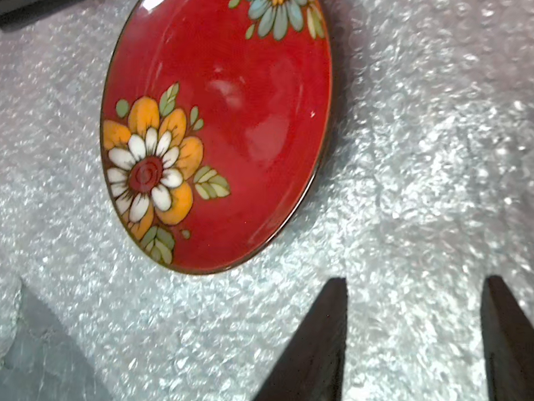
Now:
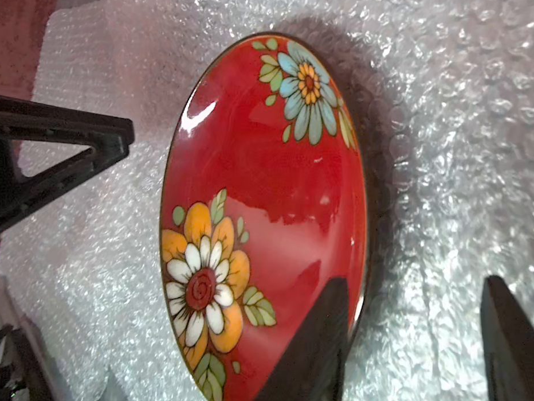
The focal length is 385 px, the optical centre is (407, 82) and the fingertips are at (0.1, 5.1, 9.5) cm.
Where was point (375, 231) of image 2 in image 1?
[331, 108]
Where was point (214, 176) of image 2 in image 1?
[166, 71]
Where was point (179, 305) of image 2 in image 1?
[121, 188]
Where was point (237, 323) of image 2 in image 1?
[186, 199]
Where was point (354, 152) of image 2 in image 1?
[321, 41]
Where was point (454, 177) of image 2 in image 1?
[400, 61]
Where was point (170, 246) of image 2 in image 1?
[112, 136]
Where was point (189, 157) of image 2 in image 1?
[137, 54]
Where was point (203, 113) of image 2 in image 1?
[158, 12]
